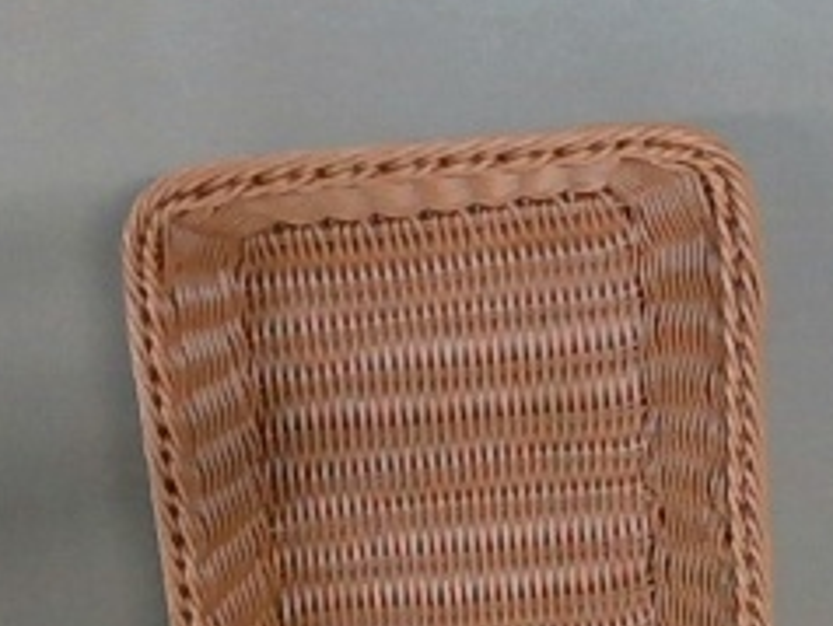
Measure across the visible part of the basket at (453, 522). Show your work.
Real span ≈ 24.2 cm
Edges: (166, 566), (769, 512)
Apparent span = √((769 − 166)² + (566 − 512)²) = 605 px
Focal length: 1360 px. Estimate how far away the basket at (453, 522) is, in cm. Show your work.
Depth = focal length × real span / apparent span = 1360 × 24.2 / 605 = 54.4 cm
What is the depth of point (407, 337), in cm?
57.6
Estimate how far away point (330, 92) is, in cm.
56.0
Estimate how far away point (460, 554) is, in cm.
59.5
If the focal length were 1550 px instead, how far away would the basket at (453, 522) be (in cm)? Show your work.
Depth = focal length × real span / apparent span = 1550 × 24.2 / 605 = 62.0 cm
